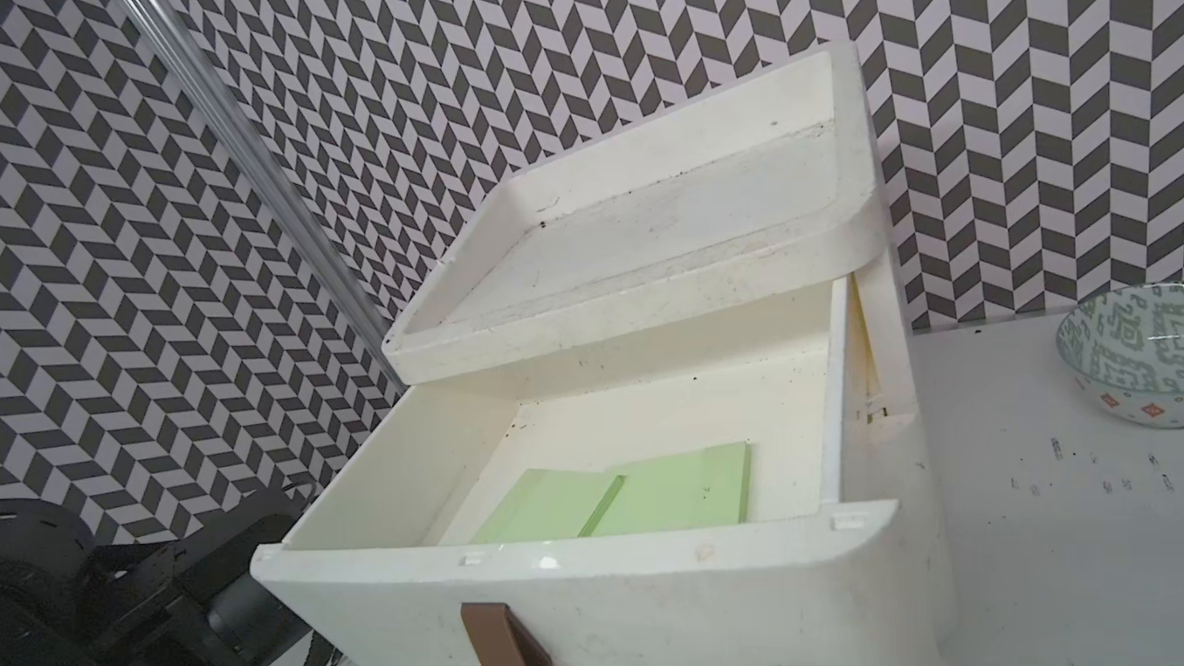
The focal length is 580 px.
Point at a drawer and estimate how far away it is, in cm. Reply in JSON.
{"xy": [789, 612], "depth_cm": 15.8}
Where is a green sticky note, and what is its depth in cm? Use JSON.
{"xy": [679, 491], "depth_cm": 26.6}
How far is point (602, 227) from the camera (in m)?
0.380
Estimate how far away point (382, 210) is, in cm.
74.0
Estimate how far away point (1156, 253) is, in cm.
49.7
